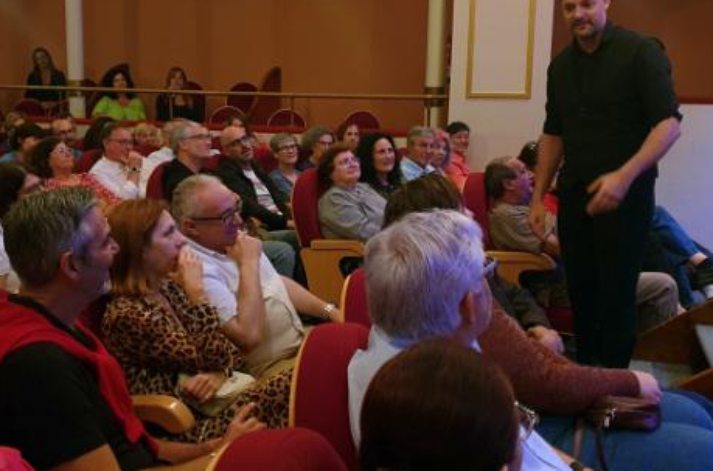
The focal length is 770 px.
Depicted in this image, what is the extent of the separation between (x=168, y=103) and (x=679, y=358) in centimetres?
619

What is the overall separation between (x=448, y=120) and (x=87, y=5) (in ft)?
17.5

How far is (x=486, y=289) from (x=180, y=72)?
7571 mm

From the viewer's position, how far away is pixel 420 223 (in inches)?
51.9

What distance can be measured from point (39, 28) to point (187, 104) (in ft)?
9.16

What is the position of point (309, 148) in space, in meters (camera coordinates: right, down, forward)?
(-0.33, -0.61, 5.37)

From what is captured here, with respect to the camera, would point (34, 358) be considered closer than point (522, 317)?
Yes

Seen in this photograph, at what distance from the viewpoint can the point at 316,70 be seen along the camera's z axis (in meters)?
8.81

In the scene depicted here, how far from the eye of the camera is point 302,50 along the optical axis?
8.80 metres

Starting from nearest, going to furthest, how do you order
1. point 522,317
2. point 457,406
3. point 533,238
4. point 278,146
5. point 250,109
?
point 457,406 → point 522,317 → point 533,238 → point 278,146 → point 250,109

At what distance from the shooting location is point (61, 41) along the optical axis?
31.1 feet

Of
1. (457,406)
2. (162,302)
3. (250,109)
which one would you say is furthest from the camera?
(250,109)

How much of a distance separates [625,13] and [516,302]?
19.6 ft

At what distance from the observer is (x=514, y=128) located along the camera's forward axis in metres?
6.09

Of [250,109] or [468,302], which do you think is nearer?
[468,302]

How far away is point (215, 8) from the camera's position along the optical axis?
8.89 m

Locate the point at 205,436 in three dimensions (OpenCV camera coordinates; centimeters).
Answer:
(-33, 44, 170)

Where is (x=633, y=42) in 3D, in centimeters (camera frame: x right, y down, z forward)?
(85, -59, 239)

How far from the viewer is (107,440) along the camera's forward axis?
139 cm

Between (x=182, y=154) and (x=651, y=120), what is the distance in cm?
261

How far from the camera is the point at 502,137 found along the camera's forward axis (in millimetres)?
6126

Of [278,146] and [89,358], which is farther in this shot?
[278,146]

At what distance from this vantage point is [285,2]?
28.5 feet
